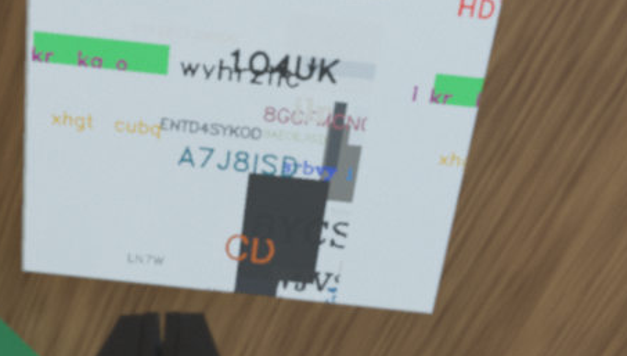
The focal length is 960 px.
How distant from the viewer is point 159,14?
0.189 meters

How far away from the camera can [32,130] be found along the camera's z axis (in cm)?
19.8

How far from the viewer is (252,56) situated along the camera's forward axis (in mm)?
194

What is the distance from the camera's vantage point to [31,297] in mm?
279

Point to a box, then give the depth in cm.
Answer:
(251, 79), 19.6 cm

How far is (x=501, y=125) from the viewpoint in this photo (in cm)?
26.3
